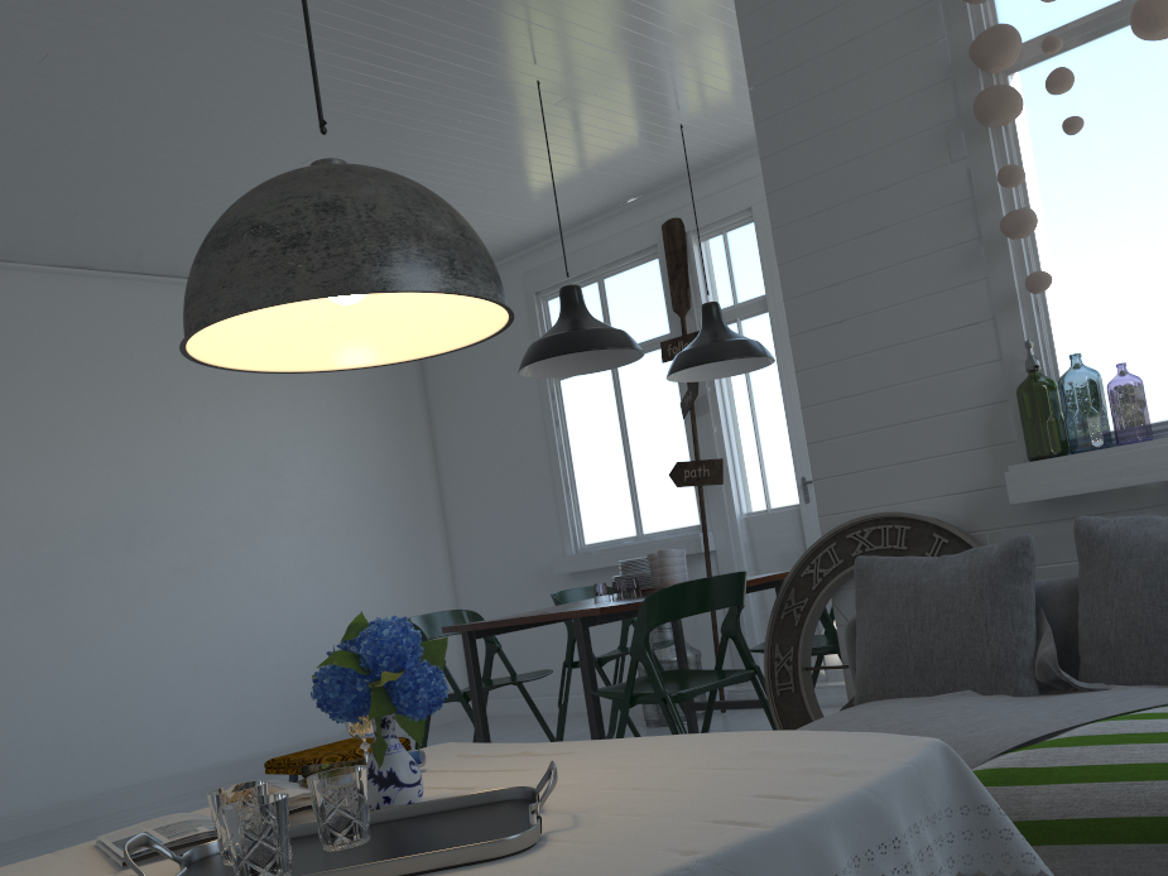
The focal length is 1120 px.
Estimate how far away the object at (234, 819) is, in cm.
179.7
